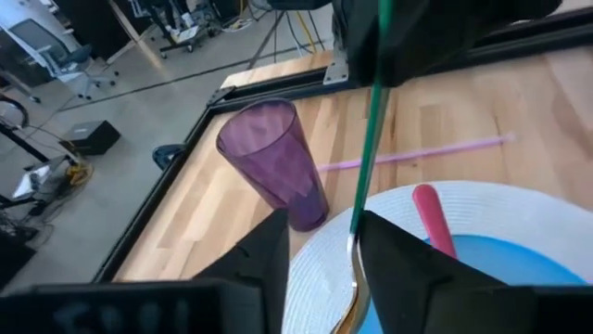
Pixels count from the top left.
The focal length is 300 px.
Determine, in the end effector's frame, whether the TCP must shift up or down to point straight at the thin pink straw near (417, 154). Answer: down
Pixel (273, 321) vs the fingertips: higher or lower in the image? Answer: lower
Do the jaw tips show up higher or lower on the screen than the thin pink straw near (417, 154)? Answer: lower
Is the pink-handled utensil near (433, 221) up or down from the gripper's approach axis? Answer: down
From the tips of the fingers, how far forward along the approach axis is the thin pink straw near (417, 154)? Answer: 0.292 m
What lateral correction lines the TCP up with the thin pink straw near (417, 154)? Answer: right 0.149 m
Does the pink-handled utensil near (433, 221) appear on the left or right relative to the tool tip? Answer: right
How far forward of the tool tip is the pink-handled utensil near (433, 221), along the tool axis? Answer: 0.117 m
